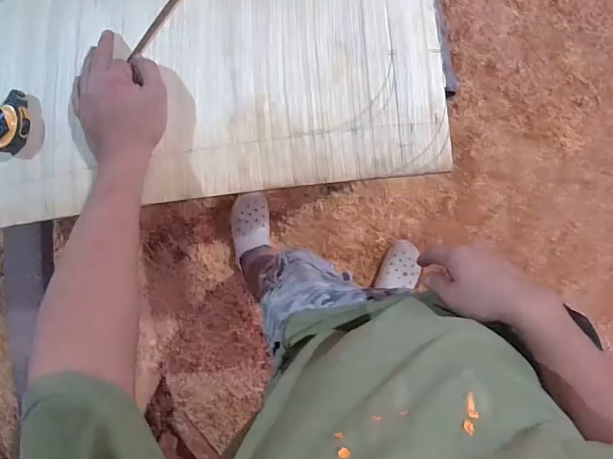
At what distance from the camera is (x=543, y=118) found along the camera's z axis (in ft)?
4.064

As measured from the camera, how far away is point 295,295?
2.231 ft

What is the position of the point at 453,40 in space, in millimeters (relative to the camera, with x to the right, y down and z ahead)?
(428, -576, 1295)

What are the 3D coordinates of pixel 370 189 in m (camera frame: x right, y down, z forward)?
(0.181, -0.112, 1.321)

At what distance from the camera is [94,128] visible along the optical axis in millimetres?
450

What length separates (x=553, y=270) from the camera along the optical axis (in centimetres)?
122.9

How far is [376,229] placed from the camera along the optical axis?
130.8 cm

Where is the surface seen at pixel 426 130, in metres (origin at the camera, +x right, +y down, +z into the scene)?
(0.119, -0.100, 0.456)

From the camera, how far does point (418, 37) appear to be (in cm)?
45.1

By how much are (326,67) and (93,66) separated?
248 mm

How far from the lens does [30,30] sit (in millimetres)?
497

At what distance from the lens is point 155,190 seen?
0.482 metres

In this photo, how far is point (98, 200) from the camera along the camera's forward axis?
0.396m

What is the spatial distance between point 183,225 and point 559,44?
128.8 cm

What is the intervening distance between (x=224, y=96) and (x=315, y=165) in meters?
0.122
